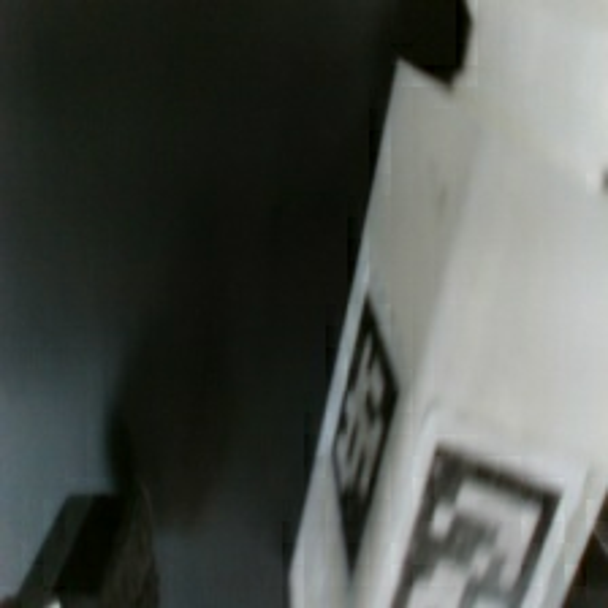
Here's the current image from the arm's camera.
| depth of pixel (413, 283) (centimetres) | 6.2 |
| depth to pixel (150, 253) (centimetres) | 7.6 |
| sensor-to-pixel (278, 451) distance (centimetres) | 8.9 |
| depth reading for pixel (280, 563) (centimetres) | 9.5 |
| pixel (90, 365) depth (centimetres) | 8.0 |
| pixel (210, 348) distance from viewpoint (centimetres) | 8.2 |
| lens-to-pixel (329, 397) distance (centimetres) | 8.7 |
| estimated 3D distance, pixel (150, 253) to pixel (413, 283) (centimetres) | 4.6 |
